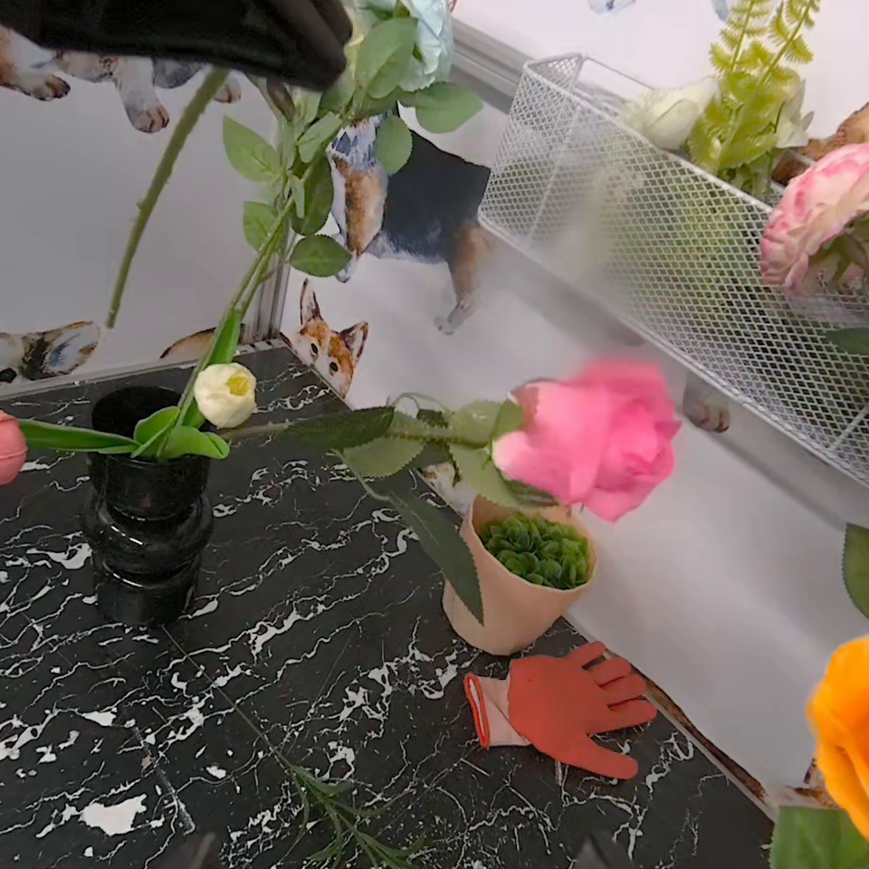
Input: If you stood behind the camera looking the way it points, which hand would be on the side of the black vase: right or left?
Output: left
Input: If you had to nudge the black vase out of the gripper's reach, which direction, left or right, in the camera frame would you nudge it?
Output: left
